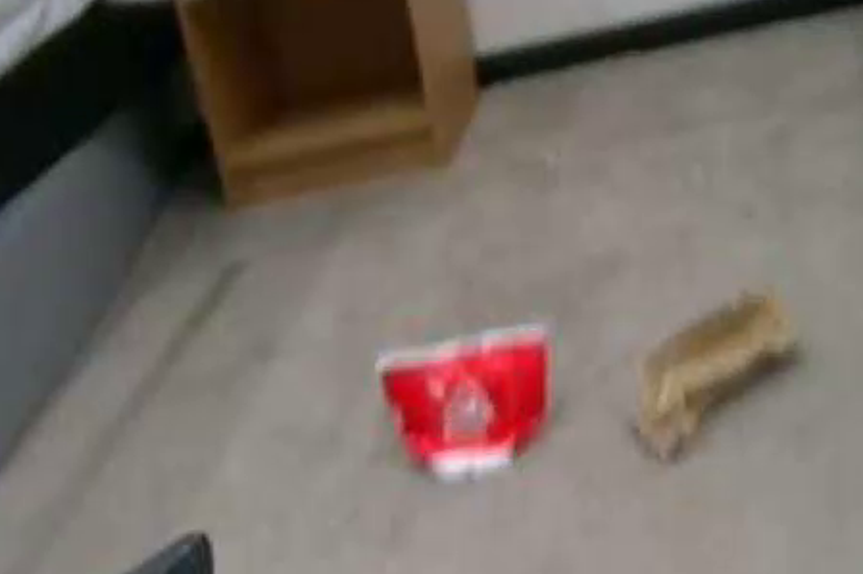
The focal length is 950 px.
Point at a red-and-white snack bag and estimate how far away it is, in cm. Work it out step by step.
Pixel: (469, 396)
Edges: (400, 421), (547, 390)
Span in the image = sqrt((547 - 400)^2 + (421 - 390)^2) = 150 px
True span ≈ 14.4 cm
Distance from the camera = focal length * true span / span in the image = 950 * 14.4 / 150 = 91.2 cm
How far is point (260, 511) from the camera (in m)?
0.953
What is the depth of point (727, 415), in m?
0.893
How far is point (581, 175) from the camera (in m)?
1.394
